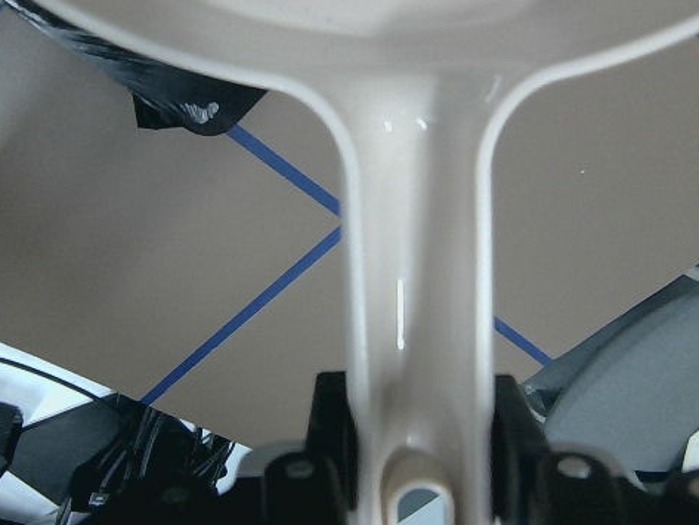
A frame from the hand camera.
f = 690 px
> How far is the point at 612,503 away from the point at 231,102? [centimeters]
Somewhere around 23.1cm.
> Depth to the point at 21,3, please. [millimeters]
It's roughly 256mm from the lens.
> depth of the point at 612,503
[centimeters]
It's roughly 9.8cm from the lens.
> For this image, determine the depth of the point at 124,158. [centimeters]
I'd estimate 41.6cm.
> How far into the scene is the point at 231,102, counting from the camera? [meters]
Somewhere near 0.288m.
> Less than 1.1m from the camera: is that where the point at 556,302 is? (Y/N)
Y
